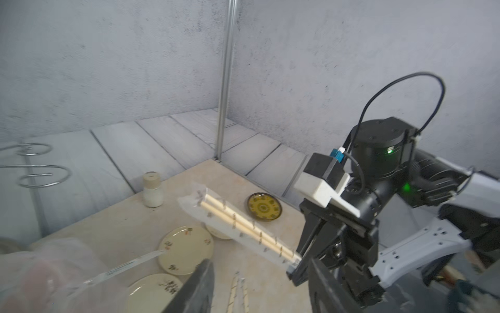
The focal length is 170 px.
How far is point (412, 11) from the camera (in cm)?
46.1
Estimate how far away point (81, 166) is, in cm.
49.3
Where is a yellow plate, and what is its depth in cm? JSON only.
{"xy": [262, 204], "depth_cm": 73.4}
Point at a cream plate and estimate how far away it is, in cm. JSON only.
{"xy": [188, 242], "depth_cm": 53.4}
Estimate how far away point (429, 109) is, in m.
0.508
